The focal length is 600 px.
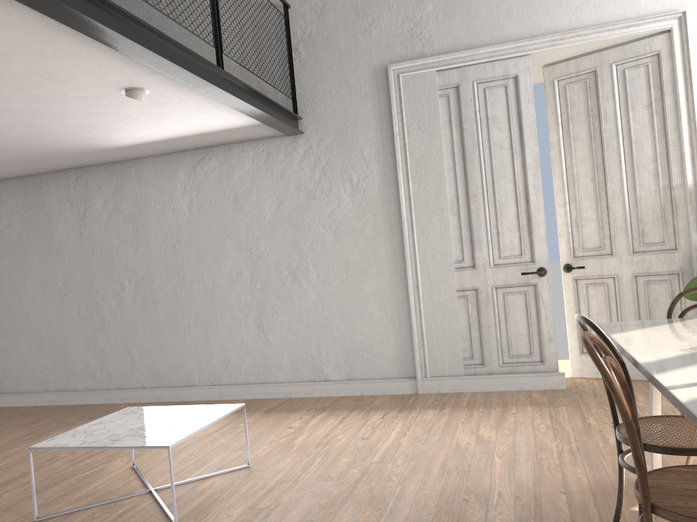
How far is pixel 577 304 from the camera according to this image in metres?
5.37

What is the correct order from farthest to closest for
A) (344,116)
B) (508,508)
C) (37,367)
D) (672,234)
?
(37,367) → (344,116) → (672,234) → (508,508)

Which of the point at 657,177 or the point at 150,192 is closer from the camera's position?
the point at 657,177

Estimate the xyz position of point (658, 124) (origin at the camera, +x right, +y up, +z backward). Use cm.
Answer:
(251, 115, -488)

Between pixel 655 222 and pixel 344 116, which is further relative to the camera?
pixel 344 116

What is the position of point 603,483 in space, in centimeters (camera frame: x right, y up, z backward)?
(126, -108, -298)

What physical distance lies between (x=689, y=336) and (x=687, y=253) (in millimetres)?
2724

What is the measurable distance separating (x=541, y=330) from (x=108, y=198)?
4416 mm

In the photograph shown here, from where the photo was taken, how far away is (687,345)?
2.23 m

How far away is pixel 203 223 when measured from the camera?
591 centimetres

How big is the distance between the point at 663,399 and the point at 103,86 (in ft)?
14.6

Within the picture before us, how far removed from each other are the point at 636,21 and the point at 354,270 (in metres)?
3.06

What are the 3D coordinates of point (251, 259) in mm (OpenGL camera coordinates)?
(-930, 60, -5784)

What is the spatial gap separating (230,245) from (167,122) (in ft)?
4.72

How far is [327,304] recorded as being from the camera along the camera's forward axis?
559cm

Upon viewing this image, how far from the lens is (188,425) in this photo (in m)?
3.32

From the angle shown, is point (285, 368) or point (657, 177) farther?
point (285, 368)

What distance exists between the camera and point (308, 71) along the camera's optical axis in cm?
558

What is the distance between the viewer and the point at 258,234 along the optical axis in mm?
5757

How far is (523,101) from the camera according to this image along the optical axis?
5.10 metres

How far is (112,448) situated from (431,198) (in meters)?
3.34

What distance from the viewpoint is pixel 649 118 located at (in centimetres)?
493

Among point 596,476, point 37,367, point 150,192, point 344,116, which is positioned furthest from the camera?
point 37,367
